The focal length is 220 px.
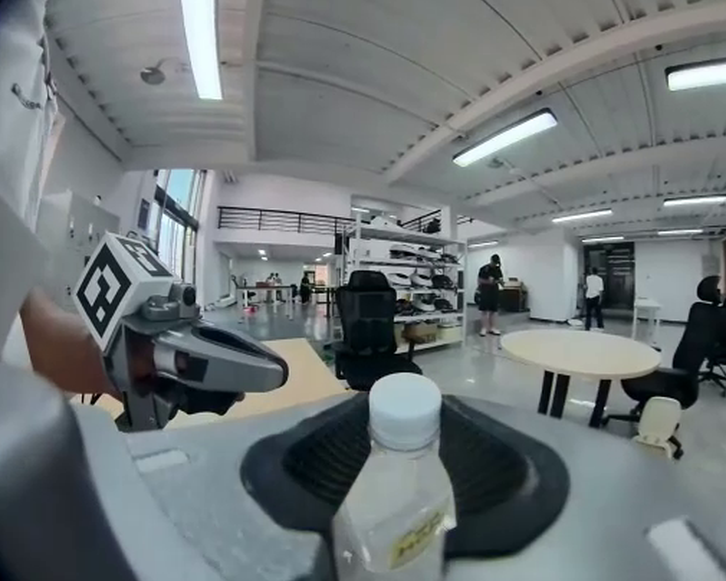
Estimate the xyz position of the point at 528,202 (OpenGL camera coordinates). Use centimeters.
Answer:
(322.9, 182.7, -336.9)

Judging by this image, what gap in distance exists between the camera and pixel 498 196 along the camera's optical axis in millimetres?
3137

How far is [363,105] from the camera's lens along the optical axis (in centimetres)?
176.6

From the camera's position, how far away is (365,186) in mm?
3146

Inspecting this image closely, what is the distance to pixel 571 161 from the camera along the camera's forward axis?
184.1 centimetres

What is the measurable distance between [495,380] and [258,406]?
2.393 metres

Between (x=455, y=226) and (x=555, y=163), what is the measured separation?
2010mm

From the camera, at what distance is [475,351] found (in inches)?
119.14

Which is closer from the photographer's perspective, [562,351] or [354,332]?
[562,351]

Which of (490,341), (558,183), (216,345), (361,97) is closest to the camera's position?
(216,345)

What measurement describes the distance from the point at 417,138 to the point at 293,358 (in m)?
2.611

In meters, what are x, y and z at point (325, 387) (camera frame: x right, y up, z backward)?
(-0.143, -0.348, -0.753)

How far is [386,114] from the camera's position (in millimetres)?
1867

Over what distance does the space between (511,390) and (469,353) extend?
1258 millimetres

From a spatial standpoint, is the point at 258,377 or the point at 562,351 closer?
the point at 258,377

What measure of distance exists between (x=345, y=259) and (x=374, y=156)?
58.91 inches

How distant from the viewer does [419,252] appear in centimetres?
306.1

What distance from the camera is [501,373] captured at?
2.201m

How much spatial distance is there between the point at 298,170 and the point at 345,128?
936 millimetres

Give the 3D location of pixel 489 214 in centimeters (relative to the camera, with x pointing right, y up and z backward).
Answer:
(272.8, 170.3, -409.9)

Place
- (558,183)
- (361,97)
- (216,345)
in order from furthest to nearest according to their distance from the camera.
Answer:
(558,183), (361,97), (216,345)

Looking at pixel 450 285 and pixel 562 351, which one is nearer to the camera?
pixel 562 351

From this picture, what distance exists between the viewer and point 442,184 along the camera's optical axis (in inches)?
131.32
